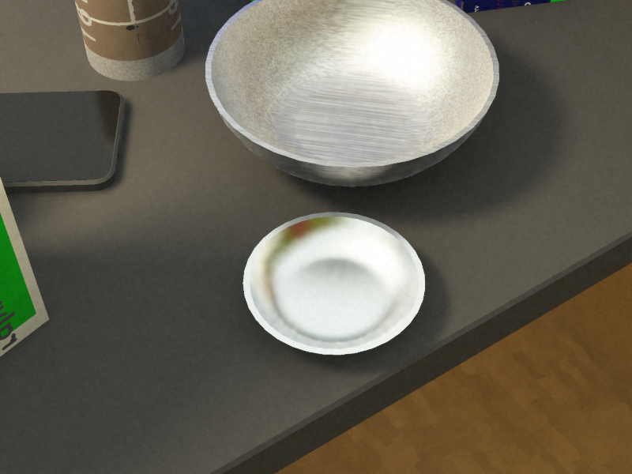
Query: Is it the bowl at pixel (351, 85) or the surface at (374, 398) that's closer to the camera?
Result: surface at (374, 398)
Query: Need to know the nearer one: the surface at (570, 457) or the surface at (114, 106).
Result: surface at (114, 106)
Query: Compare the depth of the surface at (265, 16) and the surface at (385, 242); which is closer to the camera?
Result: surface at (385, 242)
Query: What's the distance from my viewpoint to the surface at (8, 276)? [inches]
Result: 17.6
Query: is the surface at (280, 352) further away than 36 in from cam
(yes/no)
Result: No
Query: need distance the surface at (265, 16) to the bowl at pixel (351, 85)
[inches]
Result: 2.5
